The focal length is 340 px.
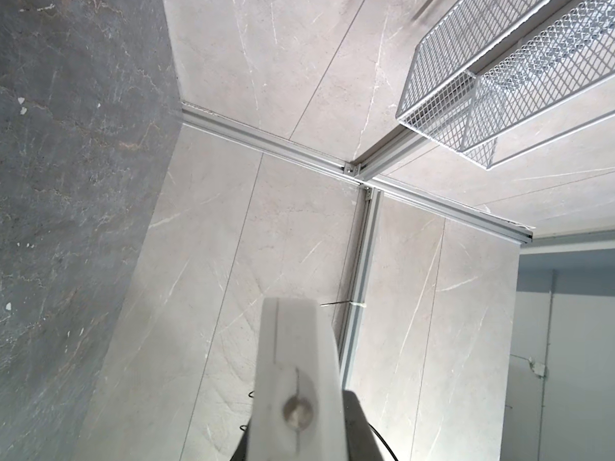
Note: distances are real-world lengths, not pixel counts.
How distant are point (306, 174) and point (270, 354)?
2.539ft

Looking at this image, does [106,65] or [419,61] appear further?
[419,61]

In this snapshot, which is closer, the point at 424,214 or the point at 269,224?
the point at 269,224

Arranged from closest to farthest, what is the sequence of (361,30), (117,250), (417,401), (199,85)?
1. (361,30)
2. (117,250)
3. (199,85)
4. (417,401)

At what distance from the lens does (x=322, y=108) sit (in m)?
0.623

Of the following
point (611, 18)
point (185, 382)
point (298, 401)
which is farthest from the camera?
point (185, 382)

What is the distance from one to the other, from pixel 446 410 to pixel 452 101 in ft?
2.428

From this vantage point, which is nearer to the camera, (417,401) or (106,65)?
(106,65)

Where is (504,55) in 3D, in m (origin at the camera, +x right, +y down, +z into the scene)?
(0.228, -0.190, 0.390)

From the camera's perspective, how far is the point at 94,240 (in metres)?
0.409

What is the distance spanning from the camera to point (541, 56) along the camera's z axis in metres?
0.355

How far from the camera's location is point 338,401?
6.7cm

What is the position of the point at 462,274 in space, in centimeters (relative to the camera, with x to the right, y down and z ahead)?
(41.1, 10.7, 91.2)

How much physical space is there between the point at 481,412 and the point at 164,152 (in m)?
0.939

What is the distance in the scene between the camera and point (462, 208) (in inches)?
35.80

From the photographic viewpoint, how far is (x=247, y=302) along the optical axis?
76.4 cm

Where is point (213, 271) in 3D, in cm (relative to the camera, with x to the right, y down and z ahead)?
(-20.7, 8.2, 75.2)

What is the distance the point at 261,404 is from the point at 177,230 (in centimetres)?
72.9

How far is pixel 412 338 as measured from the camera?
85.1 centimetres

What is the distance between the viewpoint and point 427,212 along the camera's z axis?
2.960 feet

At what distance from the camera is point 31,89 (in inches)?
8.74

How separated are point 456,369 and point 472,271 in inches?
9.45

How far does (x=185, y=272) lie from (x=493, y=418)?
83.6 centimetres
